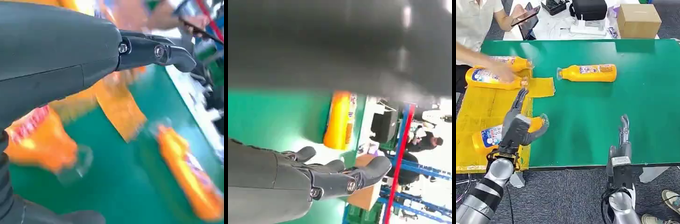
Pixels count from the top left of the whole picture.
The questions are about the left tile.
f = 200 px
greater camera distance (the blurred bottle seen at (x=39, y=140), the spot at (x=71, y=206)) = the spot at (x=71, y=206)
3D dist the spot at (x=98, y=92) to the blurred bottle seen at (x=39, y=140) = 20.0 cm
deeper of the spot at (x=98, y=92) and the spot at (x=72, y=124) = the spot at (x=98, y=92)
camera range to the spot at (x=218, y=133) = 80.1 cm
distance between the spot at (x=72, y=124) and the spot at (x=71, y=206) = 13.2 cm
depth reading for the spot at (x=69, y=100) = 37.8 cm
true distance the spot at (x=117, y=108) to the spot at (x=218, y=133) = 57.6 cm
